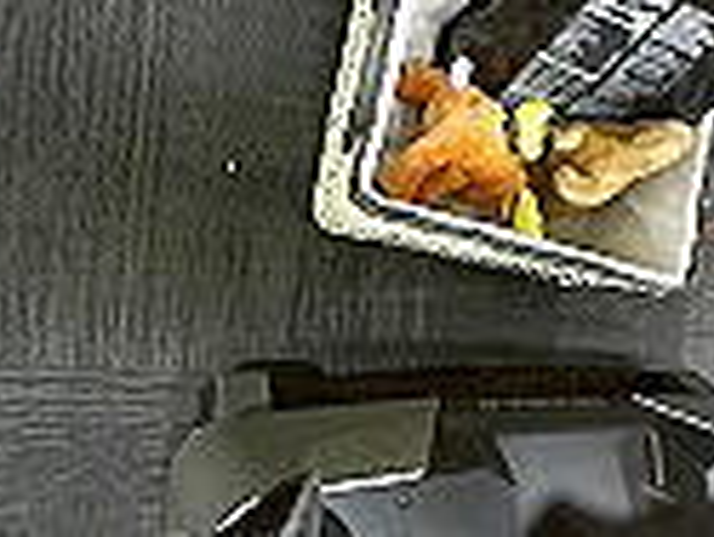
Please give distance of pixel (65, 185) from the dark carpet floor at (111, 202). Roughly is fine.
4 centimetres

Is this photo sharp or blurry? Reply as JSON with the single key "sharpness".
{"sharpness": "blurry"}

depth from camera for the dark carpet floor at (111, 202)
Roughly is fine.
Approximately 54 centimetres.

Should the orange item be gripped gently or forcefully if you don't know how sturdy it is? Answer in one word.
Gently

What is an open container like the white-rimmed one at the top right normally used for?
It is normally used for holding and storing things.

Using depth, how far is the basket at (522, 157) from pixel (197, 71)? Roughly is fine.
I get 37 centimetres.

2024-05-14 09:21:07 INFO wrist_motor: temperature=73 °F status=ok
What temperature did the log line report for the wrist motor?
73 °F

